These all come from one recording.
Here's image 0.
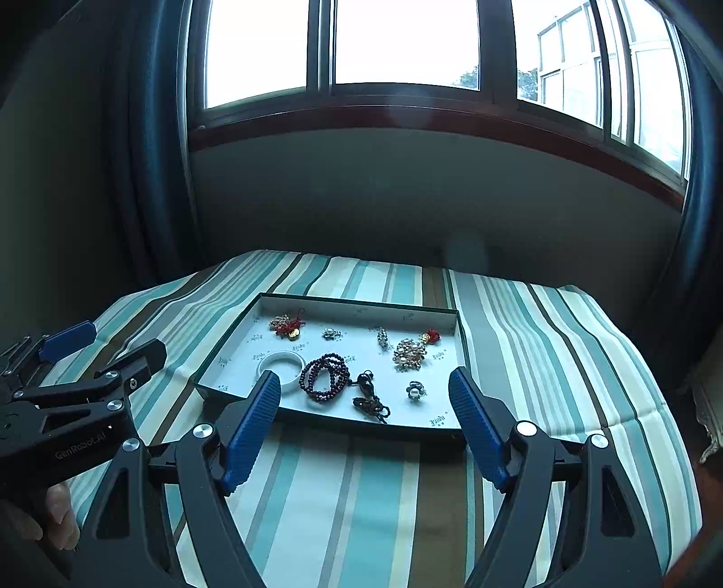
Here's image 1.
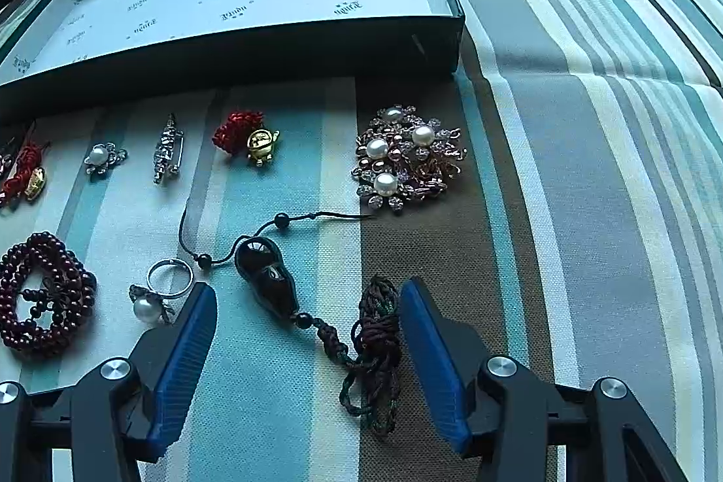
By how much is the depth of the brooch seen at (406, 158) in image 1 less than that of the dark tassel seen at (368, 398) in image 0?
158 millimeters
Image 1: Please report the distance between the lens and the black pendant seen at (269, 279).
133 millimeters
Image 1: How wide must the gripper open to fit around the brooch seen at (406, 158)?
49 millimeters
